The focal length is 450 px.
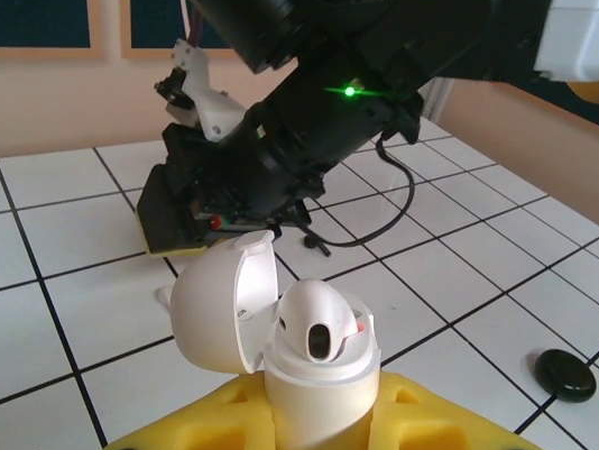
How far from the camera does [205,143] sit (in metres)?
0.275

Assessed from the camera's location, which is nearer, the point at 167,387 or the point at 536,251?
the point at 167,387

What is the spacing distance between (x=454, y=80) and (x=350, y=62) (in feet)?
2.359

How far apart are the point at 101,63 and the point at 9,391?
0.356 m

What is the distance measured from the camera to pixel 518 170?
2.570 ft

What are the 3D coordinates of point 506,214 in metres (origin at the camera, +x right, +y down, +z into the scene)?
(0.289, -0.014, 0.612)

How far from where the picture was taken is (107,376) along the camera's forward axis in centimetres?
30.4

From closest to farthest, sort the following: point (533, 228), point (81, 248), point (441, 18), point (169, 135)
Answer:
point (441, 18)
point (169, 135)
point (81, 248)
point (533, 228)

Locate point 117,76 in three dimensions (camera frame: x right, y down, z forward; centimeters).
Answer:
(-20.7, -16.8, 51.2)

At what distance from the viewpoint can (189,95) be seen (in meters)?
0.299

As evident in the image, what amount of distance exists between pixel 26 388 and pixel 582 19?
362mm

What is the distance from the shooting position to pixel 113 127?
1.779ft

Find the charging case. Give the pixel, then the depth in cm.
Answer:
(322,434), 6.9 cm

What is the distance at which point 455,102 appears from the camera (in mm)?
859

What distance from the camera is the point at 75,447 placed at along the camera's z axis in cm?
26.3

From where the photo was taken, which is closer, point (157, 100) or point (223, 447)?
point (223, 447)

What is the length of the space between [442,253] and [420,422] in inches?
18.06

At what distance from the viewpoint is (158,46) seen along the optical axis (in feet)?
1.717
